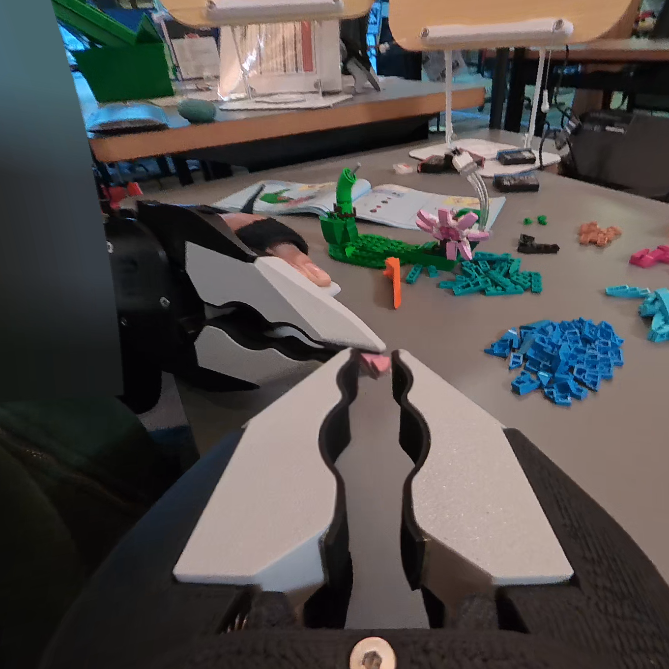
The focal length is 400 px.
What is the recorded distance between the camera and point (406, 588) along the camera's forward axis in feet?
0.496

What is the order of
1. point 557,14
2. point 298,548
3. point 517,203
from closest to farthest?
point 298,548, point 517,203, point 557,14

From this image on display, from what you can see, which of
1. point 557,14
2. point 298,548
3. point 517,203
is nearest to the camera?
point 298,548

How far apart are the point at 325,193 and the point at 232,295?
42.7 centimetres

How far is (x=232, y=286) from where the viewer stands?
18.7 cm

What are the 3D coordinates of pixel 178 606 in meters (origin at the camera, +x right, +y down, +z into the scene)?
(-0.024, 0.042, 0.058)

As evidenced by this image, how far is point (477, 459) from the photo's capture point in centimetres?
8.1

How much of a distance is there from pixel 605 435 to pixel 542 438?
0.035 metres

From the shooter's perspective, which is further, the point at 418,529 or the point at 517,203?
the point at 517,203

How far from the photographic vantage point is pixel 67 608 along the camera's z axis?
172 mm

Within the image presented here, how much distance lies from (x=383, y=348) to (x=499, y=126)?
92.5cm

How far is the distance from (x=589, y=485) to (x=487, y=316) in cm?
16.1

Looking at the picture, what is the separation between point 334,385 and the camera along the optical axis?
0.112m

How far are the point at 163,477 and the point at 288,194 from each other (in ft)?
1.470

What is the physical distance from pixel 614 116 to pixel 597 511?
30.55 inches

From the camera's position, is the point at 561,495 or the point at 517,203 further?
the point at 517,203

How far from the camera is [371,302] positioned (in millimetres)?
351

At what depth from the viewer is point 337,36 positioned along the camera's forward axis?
0.830 metres

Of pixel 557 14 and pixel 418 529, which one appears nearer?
pixel 418 529

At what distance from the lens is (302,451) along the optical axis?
0.087 metres

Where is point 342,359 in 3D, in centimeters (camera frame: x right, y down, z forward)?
(0.3, 0.9, 12.6)

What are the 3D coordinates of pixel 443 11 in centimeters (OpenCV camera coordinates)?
(16.8, -47.3, 64.7)

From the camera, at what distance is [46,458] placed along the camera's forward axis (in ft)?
0.712
